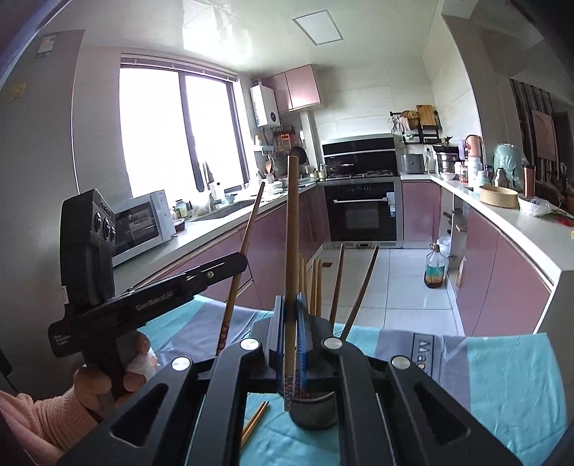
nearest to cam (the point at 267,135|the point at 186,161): The point at 186,161.
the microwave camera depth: 2.7 feet.
